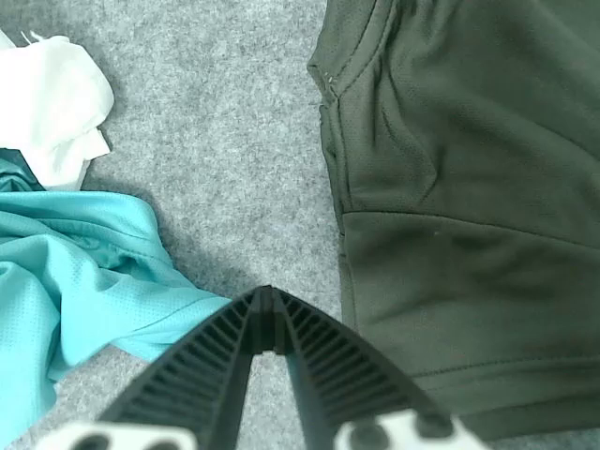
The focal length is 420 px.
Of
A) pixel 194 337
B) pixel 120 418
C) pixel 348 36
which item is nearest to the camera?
pixel 120 418

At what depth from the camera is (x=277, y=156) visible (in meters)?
0.197

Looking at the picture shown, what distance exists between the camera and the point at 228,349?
0.102 meters

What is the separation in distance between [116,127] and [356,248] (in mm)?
130

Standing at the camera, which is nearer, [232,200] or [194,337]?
[194,337]

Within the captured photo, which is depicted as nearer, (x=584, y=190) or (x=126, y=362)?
(x=584, y=190)

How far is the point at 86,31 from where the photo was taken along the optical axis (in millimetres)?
209

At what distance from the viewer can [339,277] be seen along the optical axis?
194 millimetres

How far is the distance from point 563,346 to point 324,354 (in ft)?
0.454

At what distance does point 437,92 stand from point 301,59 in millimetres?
63

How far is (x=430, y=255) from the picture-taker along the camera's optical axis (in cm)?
18.9

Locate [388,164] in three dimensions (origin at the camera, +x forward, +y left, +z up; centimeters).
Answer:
(19.1, -4.0, 2.8)

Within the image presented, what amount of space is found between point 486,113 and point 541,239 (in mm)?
59

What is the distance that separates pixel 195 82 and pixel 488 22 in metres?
0.134

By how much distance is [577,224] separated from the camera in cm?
18.1

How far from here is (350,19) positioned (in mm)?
192

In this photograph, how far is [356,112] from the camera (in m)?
0.192

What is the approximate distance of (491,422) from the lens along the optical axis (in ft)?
0.609

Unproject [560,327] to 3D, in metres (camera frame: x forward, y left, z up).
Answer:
(0.182, -0.112, -0.044)

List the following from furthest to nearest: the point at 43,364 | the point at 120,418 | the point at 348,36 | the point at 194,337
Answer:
the point at 348,36, the point at 43,364, the point at 194,337, the point at 120,418

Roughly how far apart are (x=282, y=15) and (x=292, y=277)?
122mm

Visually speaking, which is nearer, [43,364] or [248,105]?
[43,364]

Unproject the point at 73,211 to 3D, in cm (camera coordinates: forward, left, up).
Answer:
(19.9, 10.6, 0.7)
